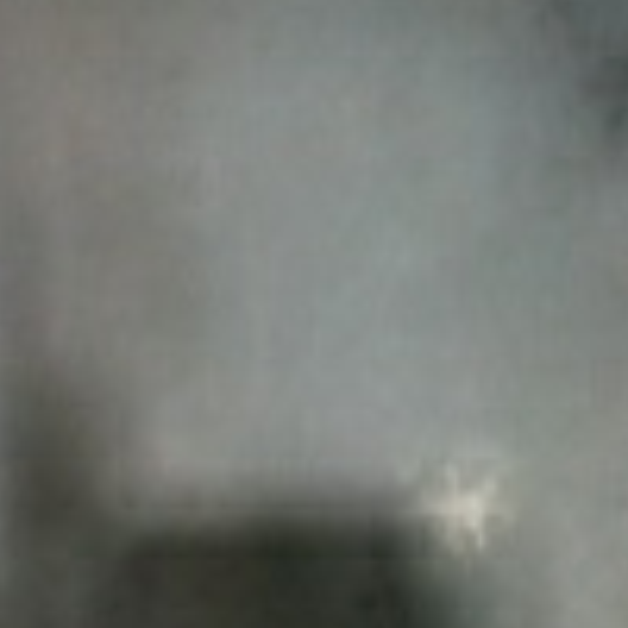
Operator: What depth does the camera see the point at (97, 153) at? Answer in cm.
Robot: 9.0
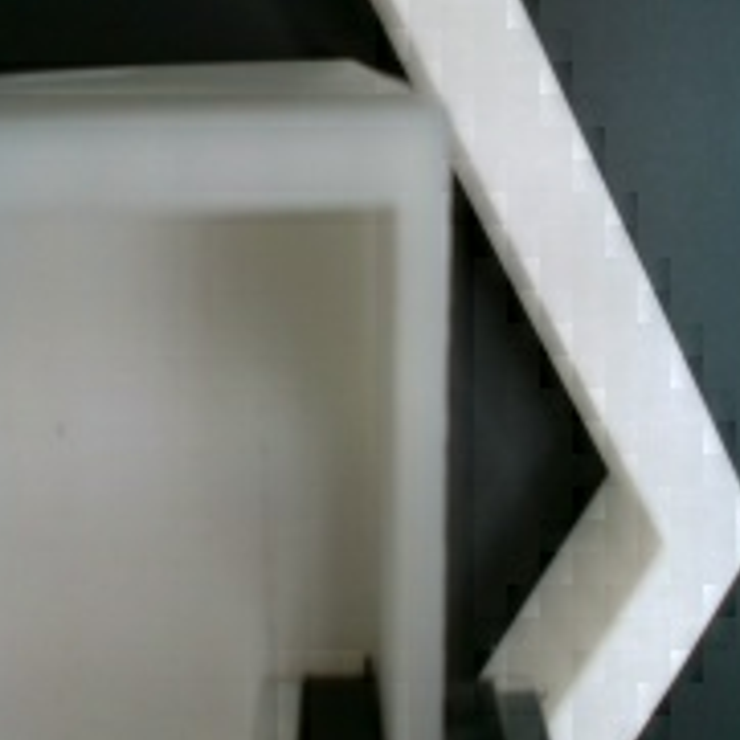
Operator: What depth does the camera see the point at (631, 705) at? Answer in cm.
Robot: 17.4
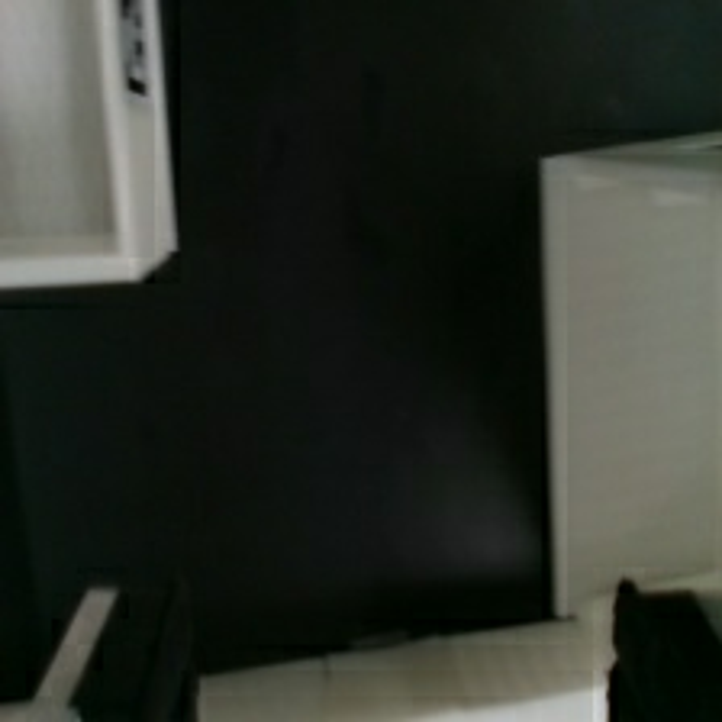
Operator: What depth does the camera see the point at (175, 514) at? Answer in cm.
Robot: 20.9
